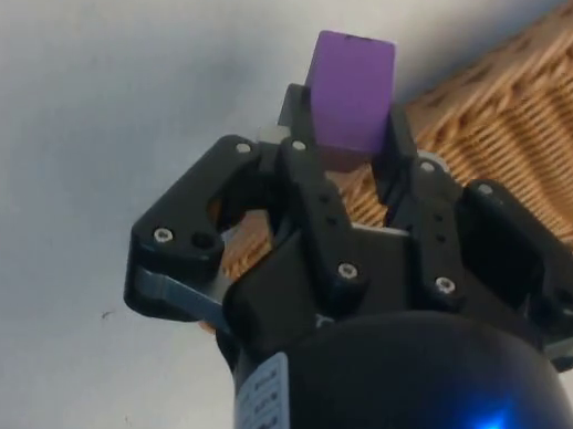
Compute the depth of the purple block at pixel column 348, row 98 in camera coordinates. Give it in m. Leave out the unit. 0.221
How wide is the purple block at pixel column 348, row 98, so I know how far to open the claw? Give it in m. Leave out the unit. 0.026
